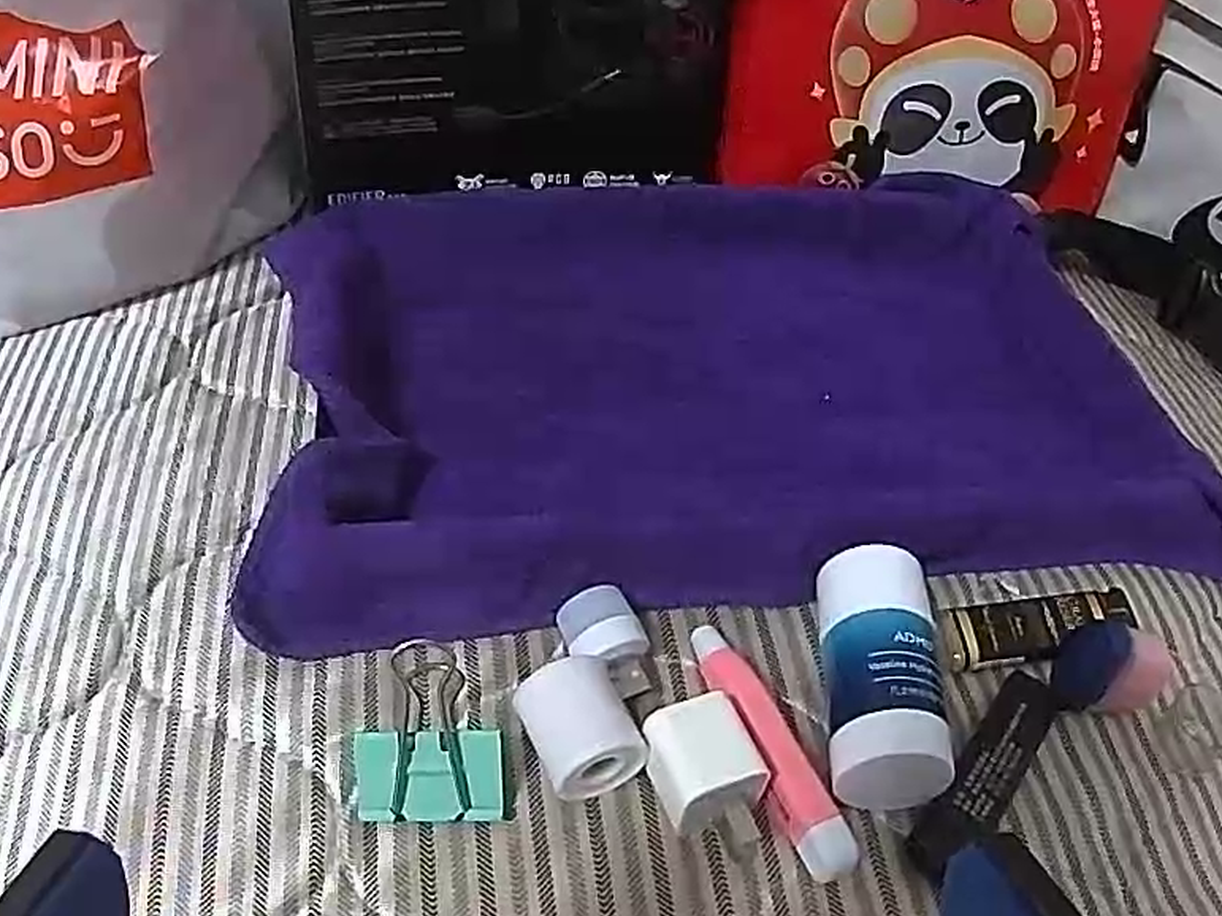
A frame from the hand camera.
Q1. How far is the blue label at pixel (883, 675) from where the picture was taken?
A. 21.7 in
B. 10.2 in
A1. B.

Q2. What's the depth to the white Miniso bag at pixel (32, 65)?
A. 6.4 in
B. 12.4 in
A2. B.

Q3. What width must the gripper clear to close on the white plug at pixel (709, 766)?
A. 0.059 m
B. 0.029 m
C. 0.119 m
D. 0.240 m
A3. B.

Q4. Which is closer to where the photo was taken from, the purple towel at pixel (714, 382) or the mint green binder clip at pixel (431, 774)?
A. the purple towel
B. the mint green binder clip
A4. B.

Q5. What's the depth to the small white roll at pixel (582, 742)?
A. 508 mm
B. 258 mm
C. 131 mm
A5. B.

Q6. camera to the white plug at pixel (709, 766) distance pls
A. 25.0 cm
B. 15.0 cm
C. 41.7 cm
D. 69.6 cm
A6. A.

